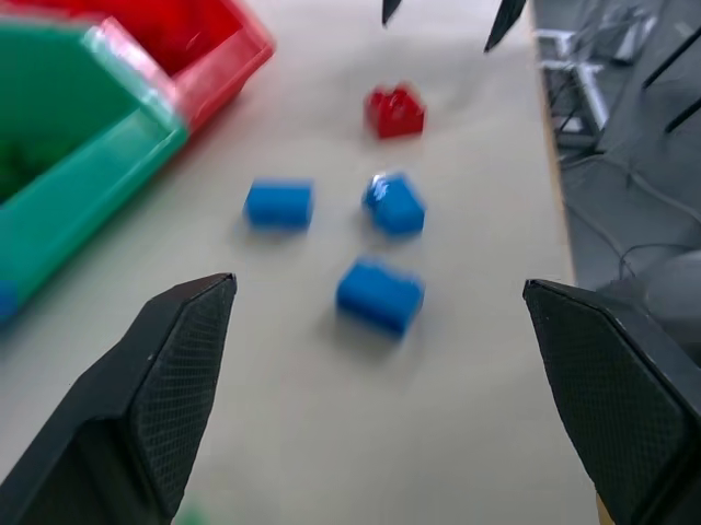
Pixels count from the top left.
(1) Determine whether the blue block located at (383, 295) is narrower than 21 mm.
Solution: no
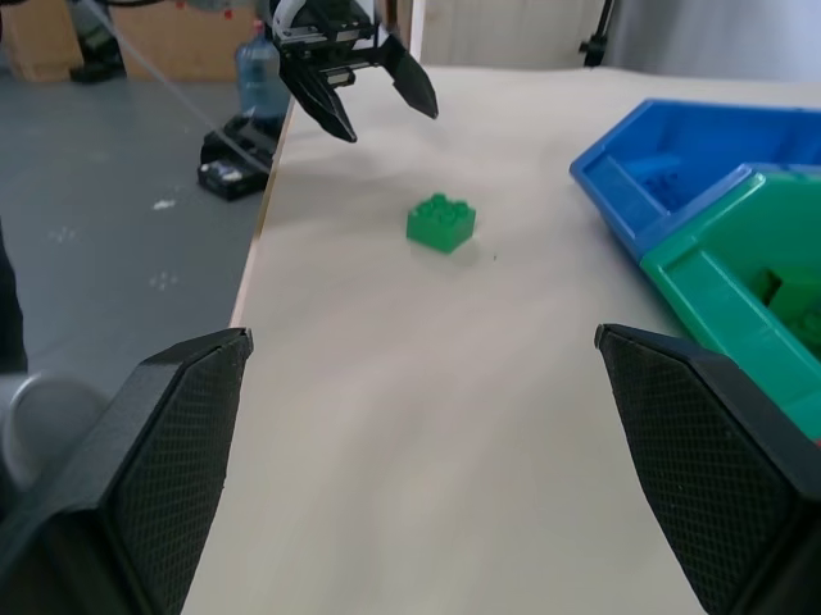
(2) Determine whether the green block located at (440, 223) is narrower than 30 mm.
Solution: no
